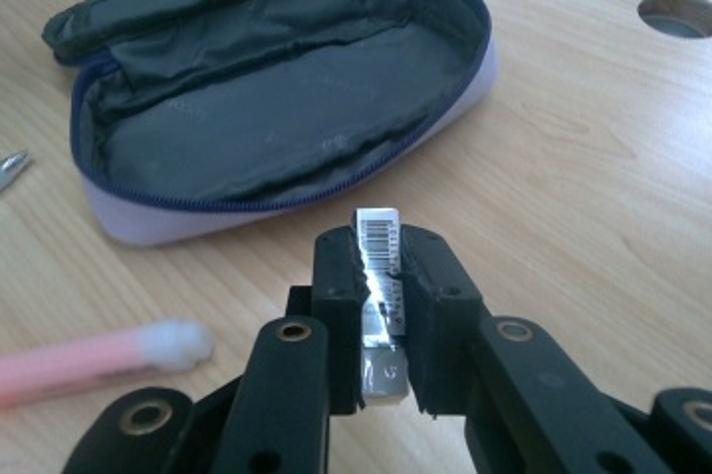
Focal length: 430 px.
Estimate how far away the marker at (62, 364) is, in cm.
15.9
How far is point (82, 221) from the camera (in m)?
0.211
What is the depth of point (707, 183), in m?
0.200
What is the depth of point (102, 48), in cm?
23.7
